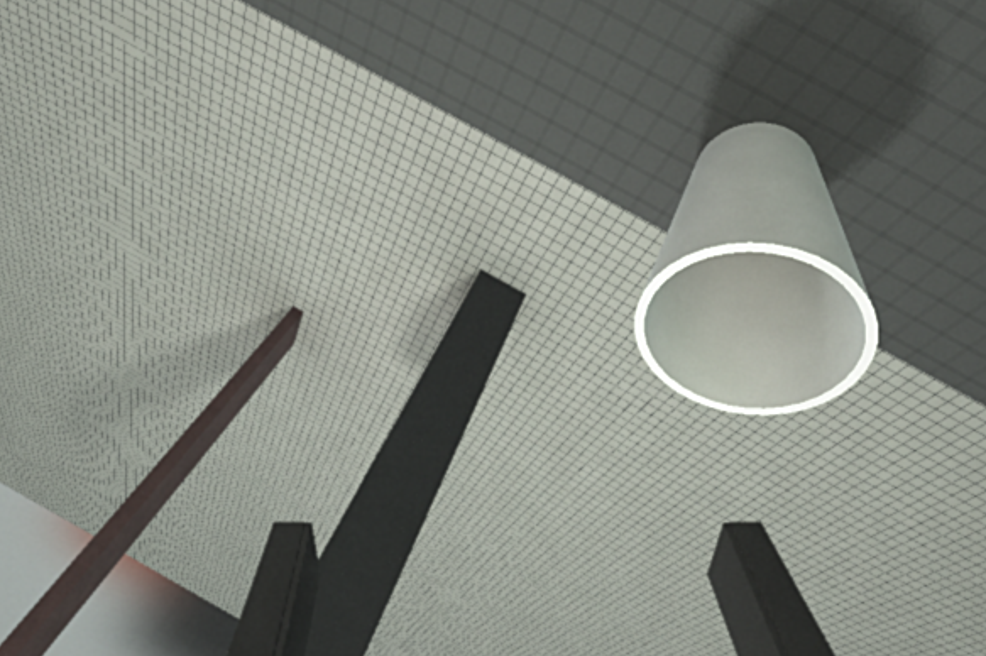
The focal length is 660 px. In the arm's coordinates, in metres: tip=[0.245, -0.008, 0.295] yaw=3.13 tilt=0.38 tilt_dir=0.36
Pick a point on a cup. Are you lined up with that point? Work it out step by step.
Cup: at (756, 301)
Going straight down, the gripper lands at: (673, 53)
Offset right in the picture ≈ 0.056 m
Offset up in the picture ≈ -0.076 m
Picture right, in the arm's axes = (cos(yaw), sin(yaw)) = (cos(3.13), sin(3.13)) = (-1.000, 0.012)
Picture up, in the arm's axes = (-sin(yaw), cos(yaw)) = (-0.012, -1.000)
Move = offset right * picture right + offset up * picture up = 0.056 * (-1.000, 0.012) + (-0.076) * (-0.012, -1.000) = (-0.055, 0.077) m
Target = tip + move = (0.245, -0.008) + (-0.055, 0.077) = (0.190, 0.069) m
Distance to move = sqrt((-0.055)^2 + 0.077^2) = 0.095 m
Lined up (within 0.02 m)? 0.095 >= 0.02, so no
